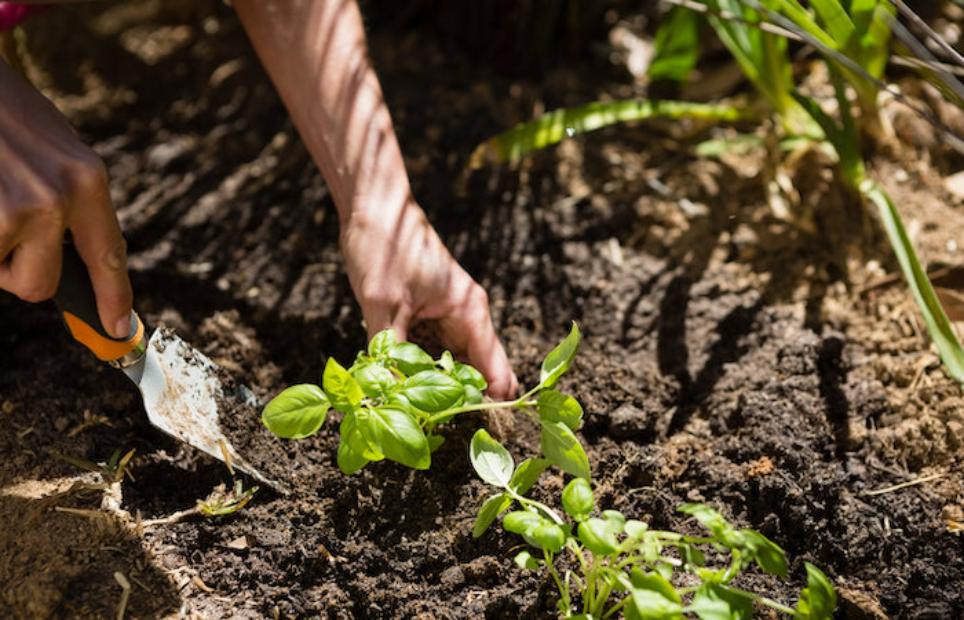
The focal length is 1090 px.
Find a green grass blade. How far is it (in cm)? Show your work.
Location: (594, 121)
Endpoints: (475, 149), (751, 110)
Size in pixels = sqrt((751 - 475)^2 + (149 - 110)^2) = 279 px
Real size: about 21.2 cm
Distance = focal length * real size / size in pixels = 1090 * 21.2 / 279 = 82.8 cm
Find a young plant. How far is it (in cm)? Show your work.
Location: (422, 404)
Endpoints: (265, 407), (581, 409)
Size in pixels = sqrt((581 - 265)^2 + (409 - 407)^2) = 316 px
Real size: about 16.9 cm
Distance = focal length * real size / size in pixels = 1090 * 16.9 / 316 = 58.3 cm
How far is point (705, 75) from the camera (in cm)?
98.0
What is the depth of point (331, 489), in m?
0.657
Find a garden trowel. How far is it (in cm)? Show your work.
Location: (159, 369)
Endpoints: (62, 279), (280, 488)
Size in pixels = sqrt((280 - 62)^2 + (488 - 279)^2) = 302 px
Real size: about 17.9 cm
Distance = focal length * real size / size in pixels = 1090 * 17.9 / 302 = 64.6 cm
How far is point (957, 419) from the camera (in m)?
0.680
